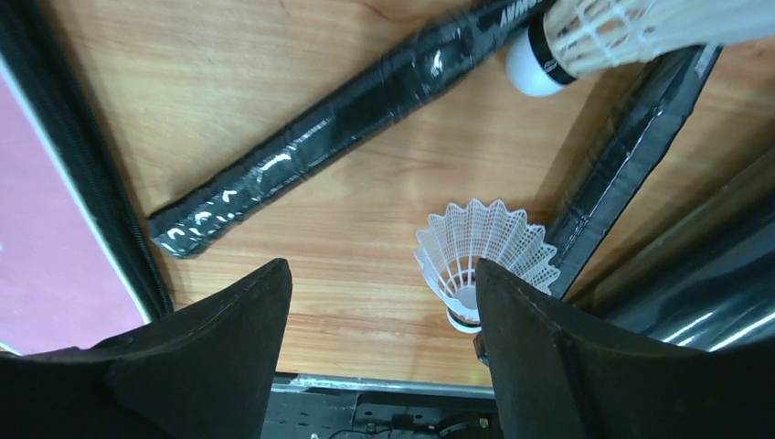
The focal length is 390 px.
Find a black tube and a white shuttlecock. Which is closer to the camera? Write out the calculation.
Black tube: pixel (418, 70), depth ≈ 14.0 cm
White shuttlecock: pixel (480, 230), depth ≈ 20.0 cm
Depths: 14.0 < 20.0
Closer: black tube
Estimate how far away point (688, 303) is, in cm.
17.8
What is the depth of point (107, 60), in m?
0.157
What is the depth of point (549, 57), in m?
0.133
